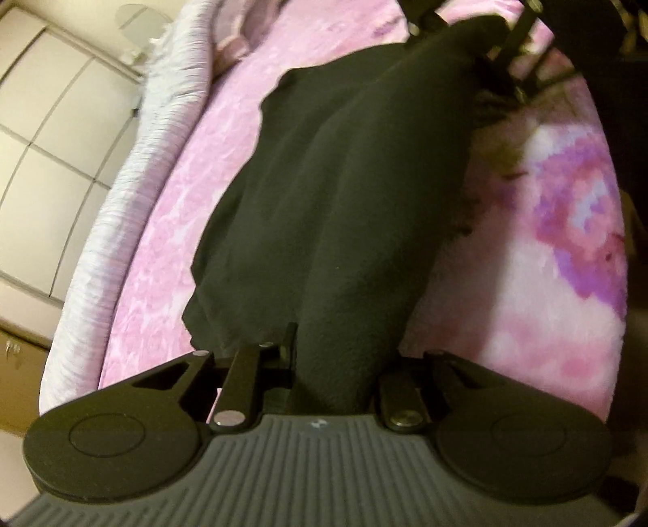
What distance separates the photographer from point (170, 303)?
38.7 centimetres

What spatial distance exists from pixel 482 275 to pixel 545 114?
0.351 ft

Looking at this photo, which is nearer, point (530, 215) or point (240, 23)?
point (530, 215)

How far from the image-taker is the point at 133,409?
57 millimetres

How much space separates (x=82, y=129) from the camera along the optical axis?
1400 millimetres

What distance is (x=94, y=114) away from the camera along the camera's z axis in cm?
143.8

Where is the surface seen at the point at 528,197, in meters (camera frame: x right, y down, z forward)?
(0.103, -0.030, 0.120)

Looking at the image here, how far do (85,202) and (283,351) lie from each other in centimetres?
209.1

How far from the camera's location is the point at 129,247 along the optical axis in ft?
2.123

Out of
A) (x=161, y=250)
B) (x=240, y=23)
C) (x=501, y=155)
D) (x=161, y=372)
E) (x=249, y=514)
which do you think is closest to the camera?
(x=249, y=514)

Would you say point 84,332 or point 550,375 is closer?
point 550,375

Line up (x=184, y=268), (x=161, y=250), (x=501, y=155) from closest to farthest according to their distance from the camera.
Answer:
(x=501, y=155)
(x=184, y=268)
(x=161, y=250)

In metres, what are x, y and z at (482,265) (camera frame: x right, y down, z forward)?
(0.076, 0.003, 0.126)

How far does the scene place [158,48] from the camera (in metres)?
0.898

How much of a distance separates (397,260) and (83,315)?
0.776 m

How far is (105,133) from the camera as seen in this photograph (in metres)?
1.531

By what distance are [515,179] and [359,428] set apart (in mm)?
139

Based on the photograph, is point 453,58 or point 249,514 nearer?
point 249,514

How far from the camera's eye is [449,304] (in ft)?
0.428

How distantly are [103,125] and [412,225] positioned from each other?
2.225 m

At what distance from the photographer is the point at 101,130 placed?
150.6 cm

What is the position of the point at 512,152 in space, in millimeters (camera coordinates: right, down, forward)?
(106, -58, 133)

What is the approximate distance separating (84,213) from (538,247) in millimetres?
2151
